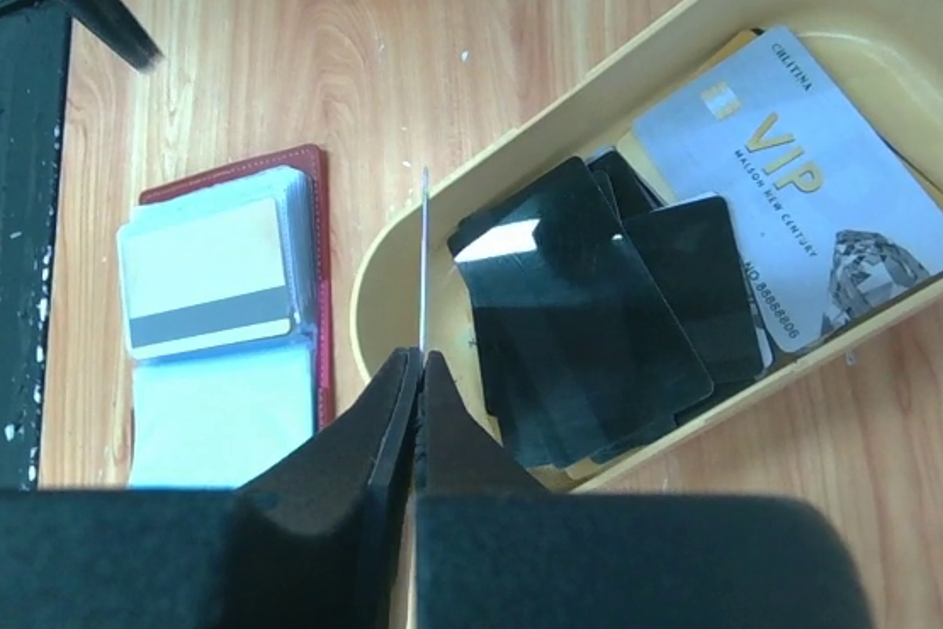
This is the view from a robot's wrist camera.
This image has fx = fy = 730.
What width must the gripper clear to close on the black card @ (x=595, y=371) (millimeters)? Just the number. 61
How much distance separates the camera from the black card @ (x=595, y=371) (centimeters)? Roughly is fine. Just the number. 22
